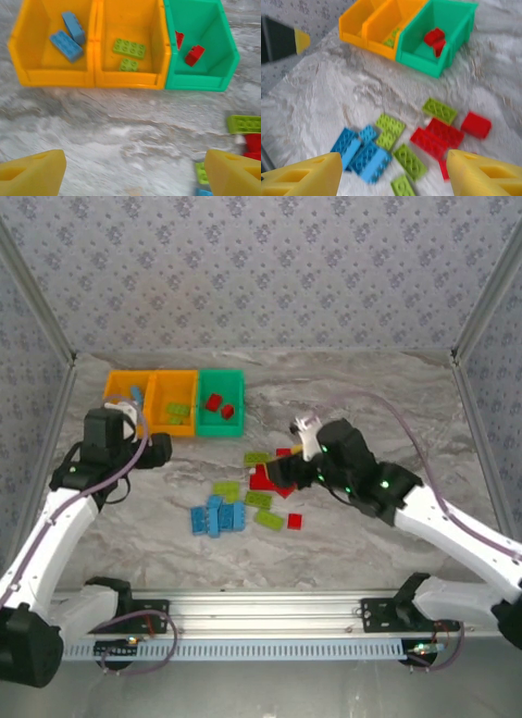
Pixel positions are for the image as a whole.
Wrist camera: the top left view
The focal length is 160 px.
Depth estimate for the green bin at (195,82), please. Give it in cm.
28.6 cm
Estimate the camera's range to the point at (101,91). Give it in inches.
11.9 in
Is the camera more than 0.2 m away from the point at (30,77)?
Yes
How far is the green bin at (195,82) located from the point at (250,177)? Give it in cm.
24.3 cm
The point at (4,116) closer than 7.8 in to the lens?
No
